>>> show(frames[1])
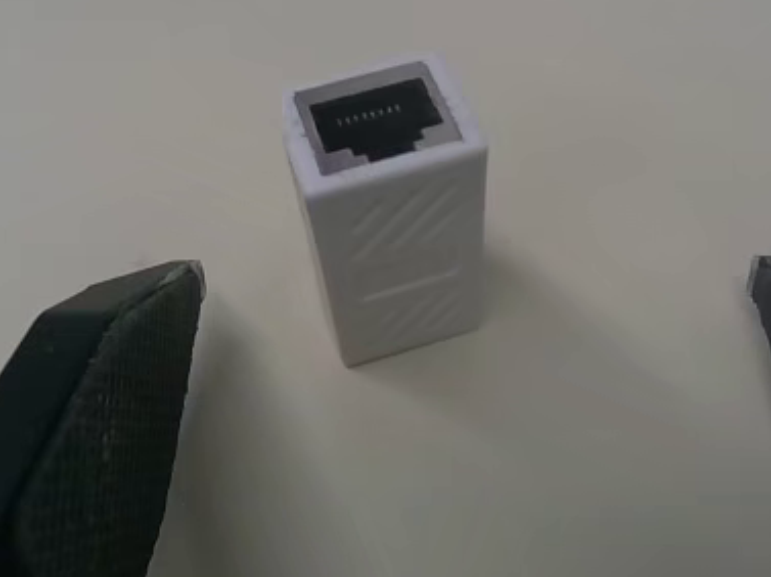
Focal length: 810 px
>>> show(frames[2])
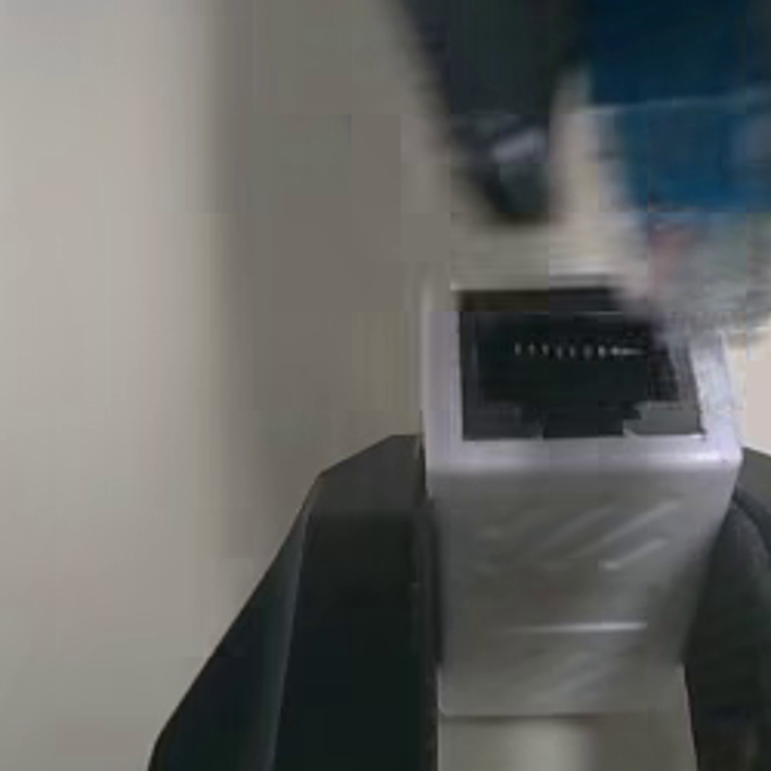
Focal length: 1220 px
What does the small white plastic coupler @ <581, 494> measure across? 2.0 cm
